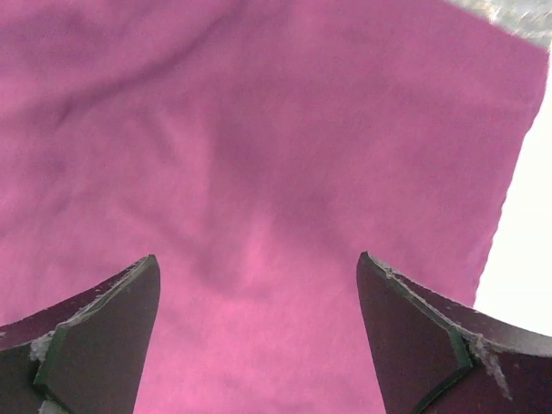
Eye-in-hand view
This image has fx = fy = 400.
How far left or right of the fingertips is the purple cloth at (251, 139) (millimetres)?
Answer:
left by 4 millimetres
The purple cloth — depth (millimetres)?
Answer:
203 millimetres
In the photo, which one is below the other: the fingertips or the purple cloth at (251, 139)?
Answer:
the fingertips
